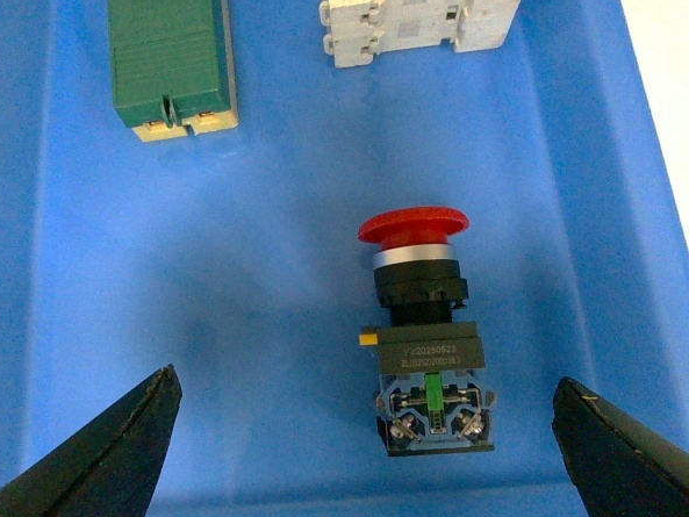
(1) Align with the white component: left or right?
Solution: right
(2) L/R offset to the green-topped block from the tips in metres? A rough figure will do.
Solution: 0.07 to the left
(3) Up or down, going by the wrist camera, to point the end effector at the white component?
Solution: up
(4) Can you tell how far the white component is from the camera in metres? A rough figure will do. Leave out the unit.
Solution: 0.19
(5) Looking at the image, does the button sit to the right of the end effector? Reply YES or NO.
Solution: YES
